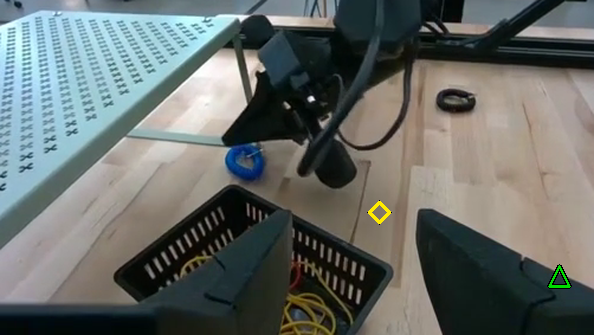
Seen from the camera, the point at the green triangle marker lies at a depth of 6.5 centimetres.
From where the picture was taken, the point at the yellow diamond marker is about 36.2 centimetres away.
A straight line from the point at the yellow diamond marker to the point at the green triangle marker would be 29.9 centimetres long.
